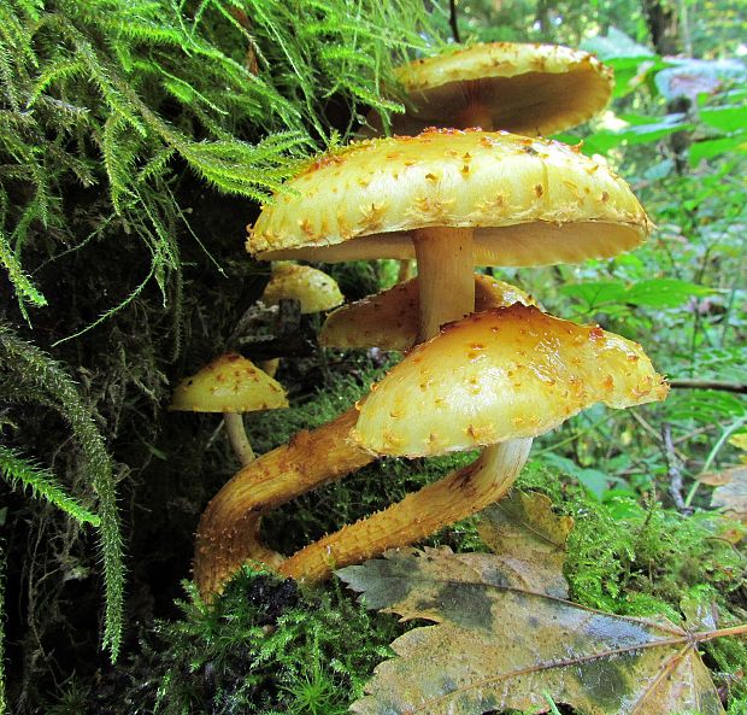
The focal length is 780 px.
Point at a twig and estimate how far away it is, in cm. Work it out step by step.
Location: (672, 468)
Opposite edges: (664, 422), (681, 513)
Size in the image = √((681 − 664)² + (513 − 422)²) = 93 px
Actual size ≈ 3.4 cm
Distance from the camera = focal length × actual size / size in the image = 780 × 3.4 / 93 = 28.5 cm
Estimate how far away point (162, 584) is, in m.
0.225
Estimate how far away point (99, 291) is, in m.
0.183
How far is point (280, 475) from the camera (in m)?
0.197
